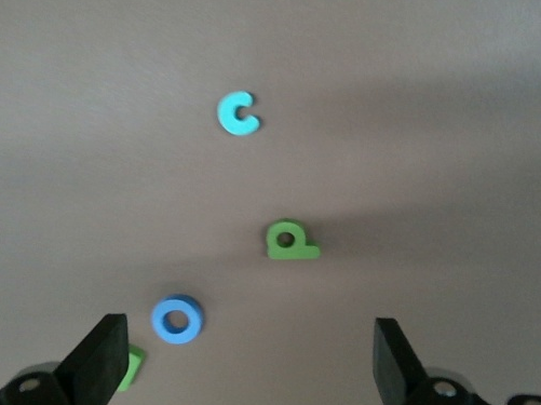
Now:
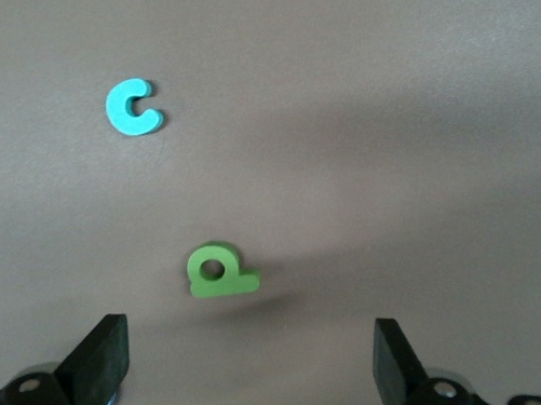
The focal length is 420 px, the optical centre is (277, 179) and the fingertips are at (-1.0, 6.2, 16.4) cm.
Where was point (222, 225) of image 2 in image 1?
[297, 205]
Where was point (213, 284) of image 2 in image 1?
[285, 250]
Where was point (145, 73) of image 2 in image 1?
[248, 87]
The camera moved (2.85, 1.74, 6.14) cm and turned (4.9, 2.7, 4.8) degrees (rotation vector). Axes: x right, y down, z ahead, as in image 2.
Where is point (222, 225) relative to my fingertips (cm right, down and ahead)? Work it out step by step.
Match in image 1: (297, 205)
Lens distortion: small
With the camera's turn undone = (297, 205) rotated by (-4.9, -2.7, -4.8) degrees = (281, 240)
Shift in x = 281 - 222 = 59 px
Pixels from centre = 281 - 277 = 4 px
Depth = (focal length · move right - pixels from centre · move ahead) / shift = (420 · 2.85 - 4 · 6.14) / 59 = (1197 - 24.56) / 59 = 1172.44 / 59 = 19.9 cm
Right of the camera = (x - centre x) · depth / focal length = (222 - 277) · 19.9 / 420 = -2.6 cm
Down from the camera = (y - centre y) · depth / focal length = (225 - 179) · 19.9 / 420 = 2.2 cm
From the fingertips = (right, down, depth) - fingertips = (-2.6, 2.2, 19.9) - (-1.0, 6.2, 16.4) = (-1.6, -4.0, 3.5) cm
Is that point where the fingertips would close? no
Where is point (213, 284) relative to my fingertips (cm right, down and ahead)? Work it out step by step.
Match in image 1: (285, 250)
Lens distortion: small
With the camera's turn undone = (285, 250) rotated by (-4.9, -2.7, -4.8) degrees = (273, 287)
Shift in x = 273 - 213 = 60 px
Pixels from centre = 273 - 277 = -4 px
Depth = (focal length · move right - pixels from centre · move ahead) / shift = (420 · 2.85 - (-4) · 6.14) / 60 = (1197 - (-24.56)) / 60 = 1221.56 / 60 = 20.4 cm
Right of the camera = (x - centre x) · depth / focal length = (213 - 277) · 20.4 / 420 = -3.1 cm
Down from the camera = (y - centre y) · depth / focal length = (284 - 179) · 20.4 / 420 = 5.1 cm
From the fingertips = (right, down, depth) - fingertips = (-3.1, 5.1, 20.4) - (-1.0, 6.2, 16.4) = (-2.1, -1.1, 4.0) cm
Is that point where the fingertips would close? no
